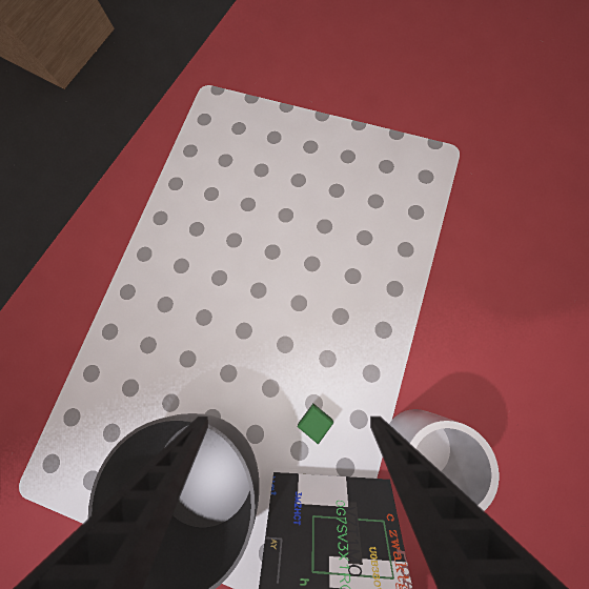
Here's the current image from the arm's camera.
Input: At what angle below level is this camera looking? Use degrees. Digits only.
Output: 77
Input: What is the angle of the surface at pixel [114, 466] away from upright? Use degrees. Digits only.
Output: 3
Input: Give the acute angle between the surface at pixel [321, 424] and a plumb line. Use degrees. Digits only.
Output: 90
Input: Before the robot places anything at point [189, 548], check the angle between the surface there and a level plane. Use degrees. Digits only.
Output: 77
